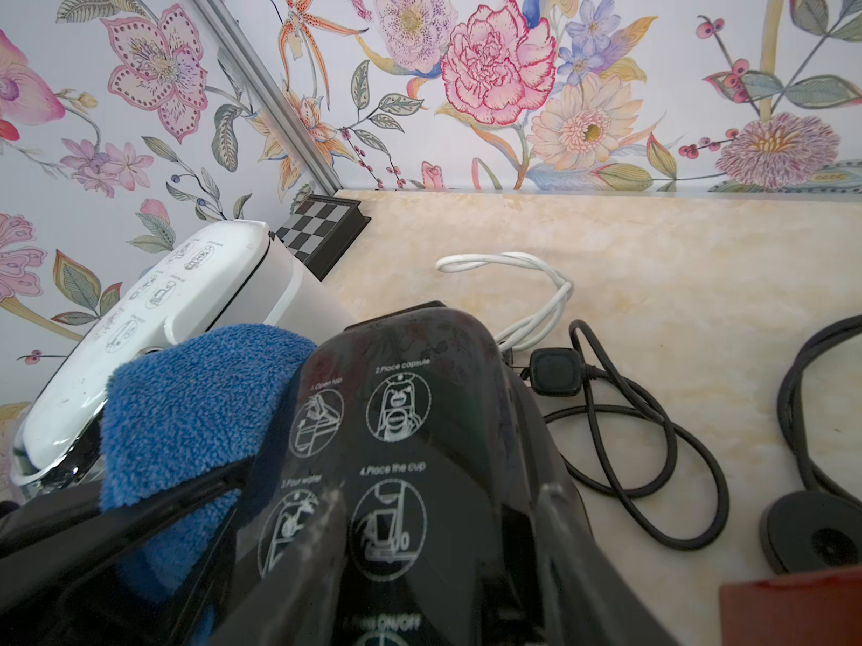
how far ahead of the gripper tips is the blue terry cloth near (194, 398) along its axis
around 4.6 centimetres
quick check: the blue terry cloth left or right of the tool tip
left
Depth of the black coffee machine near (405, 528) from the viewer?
around 8.7 centimetres
